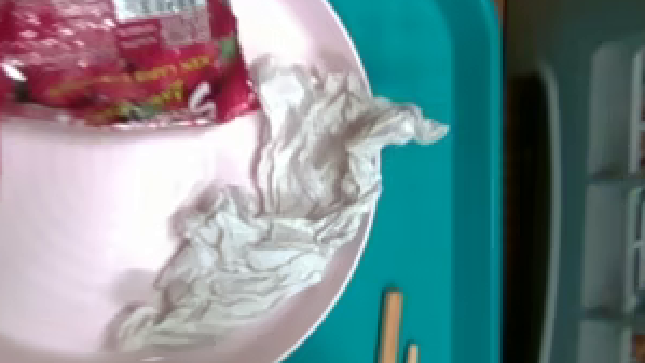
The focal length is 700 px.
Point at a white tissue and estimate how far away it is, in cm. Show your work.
Location: (264, 234)
Opposite edges: (227, 332), (360, 80)
Span in pixels = √((360 − 227)² + (332 − 80)²) = 285 px
Actual span ≈ 11.1 cm
Distance = focal length × actual span ÷ span in pixels = 700 × 11.1 ÷ 285 = 27.3 cm
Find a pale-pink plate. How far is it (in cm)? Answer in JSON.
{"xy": [11, 273], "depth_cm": 24.8}
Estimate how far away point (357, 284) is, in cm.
29.9
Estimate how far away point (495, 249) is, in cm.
30.2
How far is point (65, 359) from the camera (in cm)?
25.6
